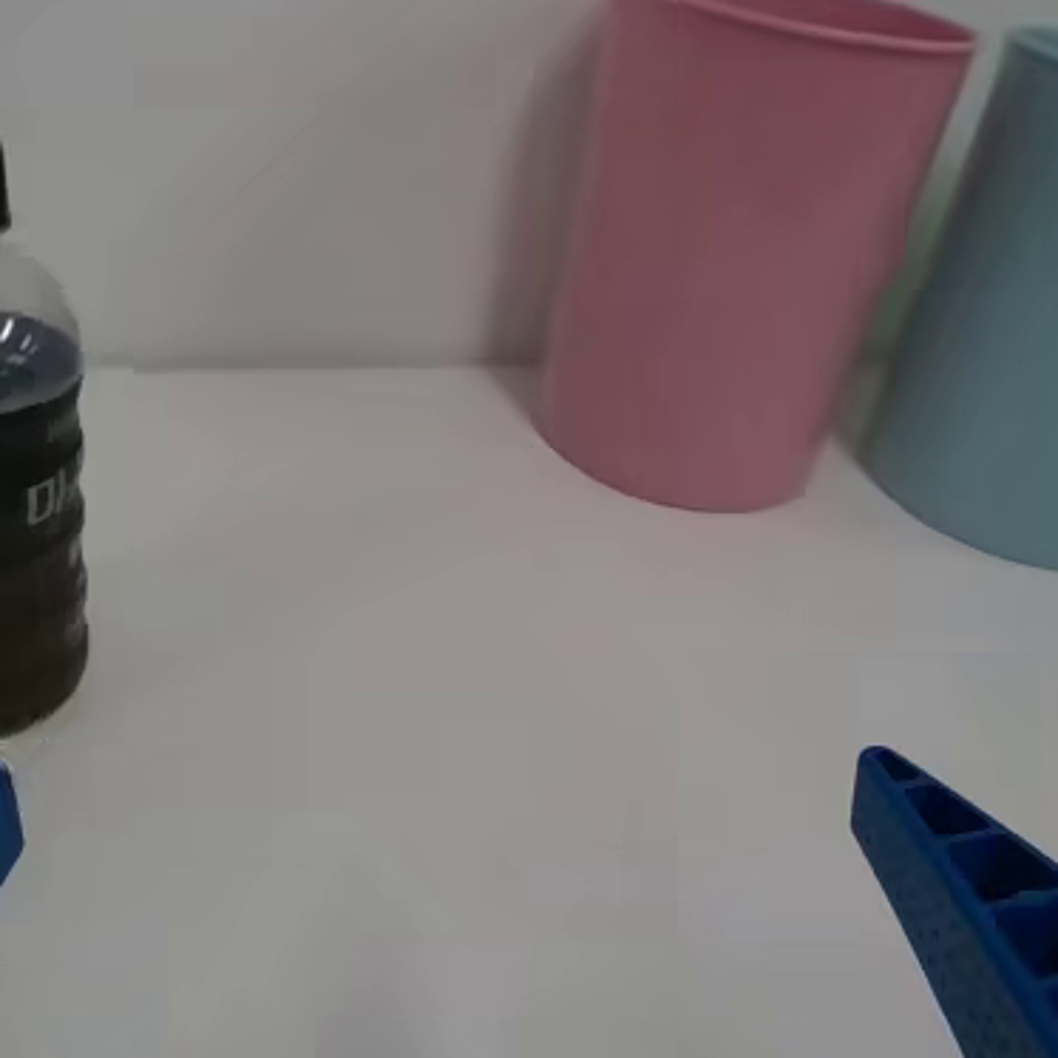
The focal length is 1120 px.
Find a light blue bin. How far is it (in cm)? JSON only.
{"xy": [1011, 398], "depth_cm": 50.4}
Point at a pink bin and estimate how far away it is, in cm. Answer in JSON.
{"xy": [747, 191], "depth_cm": 45.5}
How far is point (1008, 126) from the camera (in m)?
0.465
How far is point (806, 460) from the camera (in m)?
0.533
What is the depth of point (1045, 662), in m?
0.447
